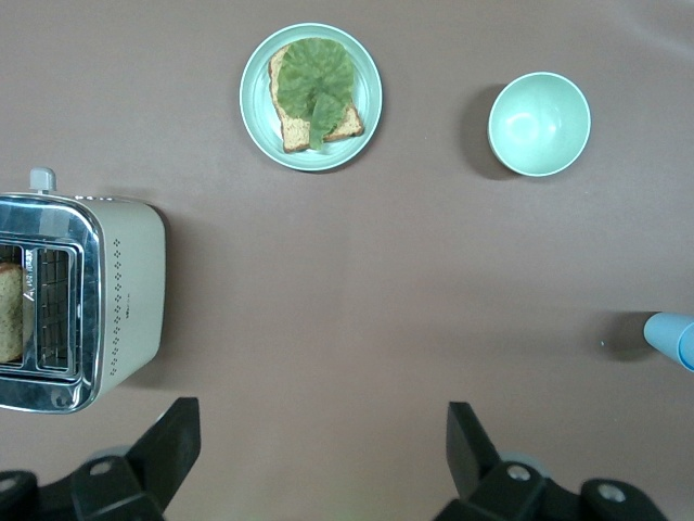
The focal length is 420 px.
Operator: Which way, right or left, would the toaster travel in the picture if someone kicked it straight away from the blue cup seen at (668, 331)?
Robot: Left
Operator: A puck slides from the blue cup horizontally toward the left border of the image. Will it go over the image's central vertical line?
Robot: Yes
